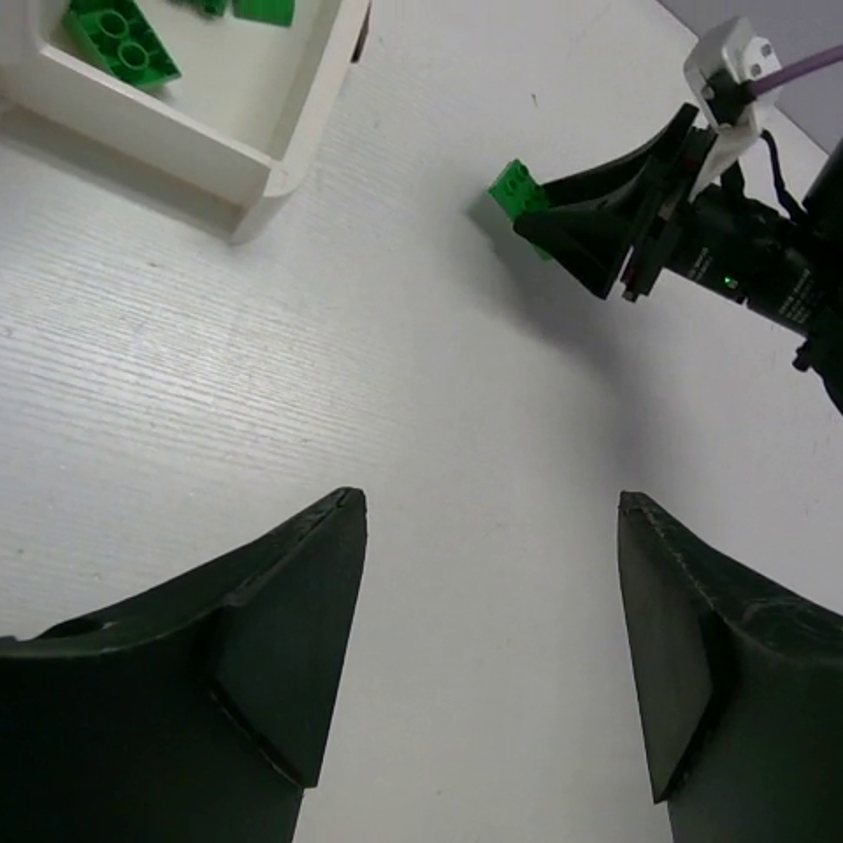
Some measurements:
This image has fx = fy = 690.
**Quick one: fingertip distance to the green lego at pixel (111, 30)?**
34.5 centimeters

